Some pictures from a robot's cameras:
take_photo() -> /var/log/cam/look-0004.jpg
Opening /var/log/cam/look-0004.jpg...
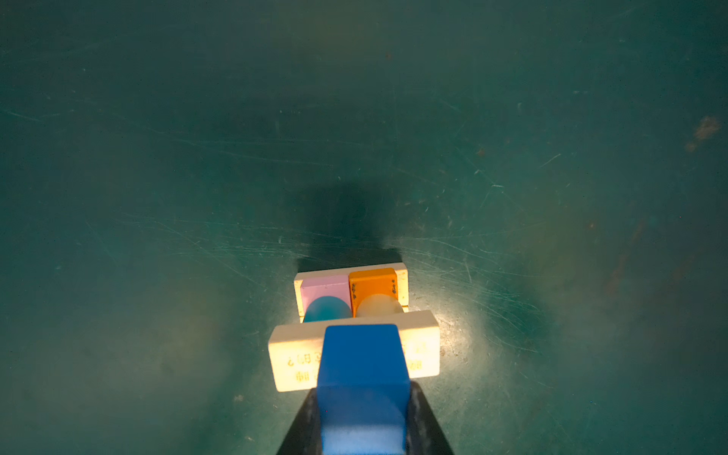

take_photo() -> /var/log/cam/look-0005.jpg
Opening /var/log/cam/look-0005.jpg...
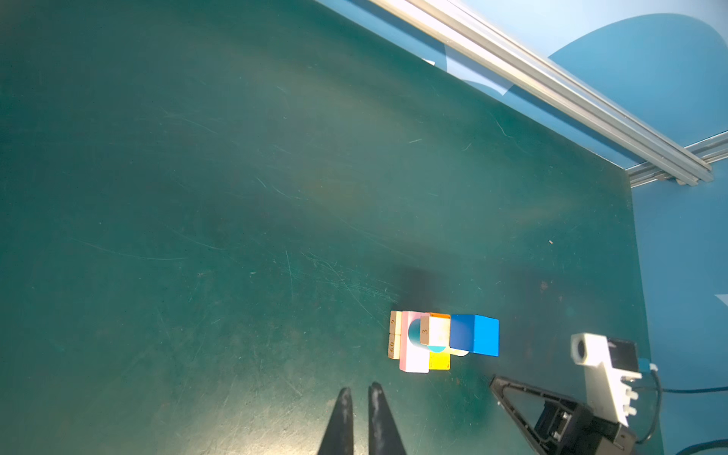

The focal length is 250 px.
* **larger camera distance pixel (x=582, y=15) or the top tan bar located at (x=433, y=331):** Pixel (x=582, y=15).
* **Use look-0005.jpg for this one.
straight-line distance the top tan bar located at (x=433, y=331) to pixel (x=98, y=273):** 30cm.
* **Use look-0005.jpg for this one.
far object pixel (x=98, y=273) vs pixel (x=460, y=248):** Pixel (x=460, y=248).
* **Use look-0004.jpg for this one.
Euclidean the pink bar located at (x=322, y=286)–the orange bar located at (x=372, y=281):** 3cm.
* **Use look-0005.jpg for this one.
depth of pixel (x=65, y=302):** 20cm.
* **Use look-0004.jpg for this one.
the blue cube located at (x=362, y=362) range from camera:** 9cm.
